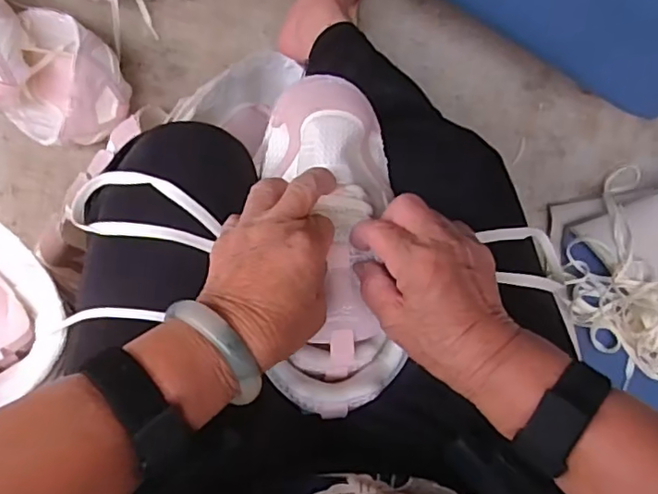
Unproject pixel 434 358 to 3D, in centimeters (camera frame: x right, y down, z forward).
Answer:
(5.9, 6.2, 32.0)

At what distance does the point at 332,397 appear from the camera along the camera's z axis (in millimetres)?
373

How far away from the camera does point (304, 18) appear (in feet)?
2.320

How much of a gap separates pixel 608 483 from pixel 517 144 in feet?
2.074

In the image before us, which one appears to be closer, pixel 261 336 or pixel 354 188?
pixel 261 336

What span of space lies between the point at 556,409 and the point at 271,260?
0.162 m

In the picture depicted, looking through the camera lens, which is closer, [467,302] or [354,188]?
[467,302]

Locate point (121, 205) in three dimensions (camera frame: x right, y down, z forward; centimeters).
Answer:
(-14.4, -2.9, 39.9)

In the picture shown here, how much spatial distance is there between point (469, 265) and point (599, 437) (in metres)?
0.108

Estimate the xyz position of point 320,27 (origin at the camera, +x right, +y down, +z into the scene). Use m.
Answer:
(-0.010, -0.262, 0.687)

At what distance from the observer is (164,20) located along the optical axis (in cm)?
79.4

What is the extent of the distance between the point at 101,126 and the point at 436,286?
21.03 inches

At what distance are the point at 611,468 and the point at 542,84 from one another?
697mm

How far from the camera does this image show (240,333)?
29.6cm

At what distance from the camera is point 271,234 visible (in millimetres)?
317

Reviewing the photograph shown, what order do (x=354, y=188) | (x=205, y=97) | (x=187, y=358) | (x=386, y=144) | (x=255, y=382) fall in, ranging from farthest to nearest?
(x=205, y=97) > (x=386, y=144) > (x=354, y=188) > (x=255, y=382) > (x=187, y=358)

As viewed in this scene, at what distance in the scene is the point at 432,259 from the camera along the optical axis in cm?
31.3

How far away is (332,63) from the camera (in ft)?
2.094

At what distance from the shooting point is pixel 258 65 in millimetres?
703

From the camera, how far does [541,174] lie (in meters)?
0.829

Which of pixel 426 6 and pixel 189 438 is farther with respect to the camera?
pixel 426 6

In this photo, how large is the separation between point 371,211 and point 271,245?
97 mm

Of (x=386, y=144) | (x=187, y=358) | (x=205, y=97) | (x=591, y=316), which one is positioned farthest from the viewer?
(x=591, y=316)
